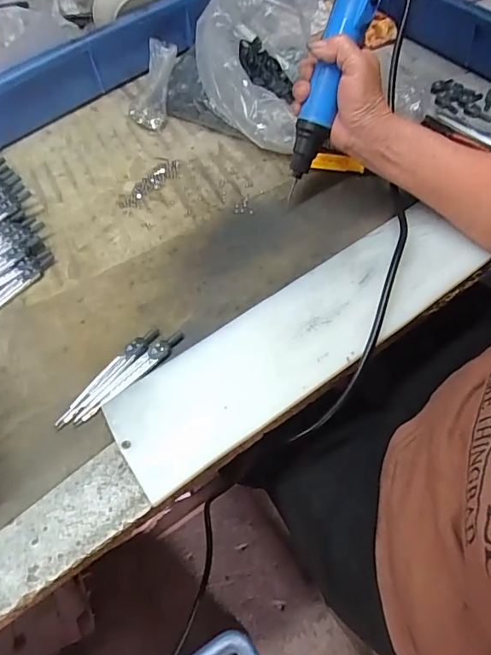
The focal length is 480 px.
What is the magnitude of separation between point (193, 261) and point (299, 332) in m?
0.136

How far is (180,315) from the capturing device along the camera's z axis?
439mm

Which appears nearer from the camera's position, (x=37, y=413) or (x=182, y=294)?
(x=37, y=413)

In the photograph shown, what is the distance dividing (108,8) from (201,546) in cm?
86.4

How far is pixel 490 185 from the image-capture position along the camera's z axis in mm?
389

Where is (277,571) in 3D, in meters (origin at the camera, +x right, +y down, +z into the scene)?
(0.060, 0.449, 0.880)

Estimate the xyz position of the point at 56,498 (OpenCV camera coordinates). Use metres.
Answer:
(-0.139, 0.126, 0.362)

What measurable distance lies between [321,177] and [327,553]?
0.372 m

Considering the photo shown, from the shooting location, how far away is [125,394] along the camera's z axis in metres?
0.392

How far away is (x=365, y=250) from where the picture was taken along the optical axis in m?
0.440

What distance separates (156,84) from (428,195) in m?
0.348

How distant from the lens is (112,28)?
55.7cm

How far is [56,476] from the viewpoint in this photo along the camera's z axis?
37.1 cm

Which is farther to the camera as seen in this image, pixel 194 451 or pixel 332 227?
pixel 332 227

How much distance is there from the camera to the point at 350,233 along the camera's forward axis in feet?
1.516

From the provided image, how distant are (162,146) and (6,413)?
1.130 feet

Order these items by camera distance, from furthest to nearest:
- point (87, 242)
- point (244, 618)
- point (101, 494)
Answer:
1. point (244, 618)
2. point (87, 242)
3. point (101, 494)

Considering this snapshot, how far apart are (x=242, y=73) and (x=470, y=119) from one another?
26.0 cm

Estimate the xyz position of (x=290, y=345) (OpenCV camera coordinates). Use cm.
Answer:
(3.9, 1.5, 40.0)

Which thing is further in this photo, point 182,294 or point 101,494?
point 182,294

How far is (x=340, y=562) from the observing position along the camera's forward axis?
1.348 feet

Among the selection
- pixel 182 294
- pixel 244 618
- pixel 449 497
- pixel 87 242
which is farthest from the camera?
pixel 244 618

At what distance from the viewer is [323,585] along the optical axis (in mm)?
417
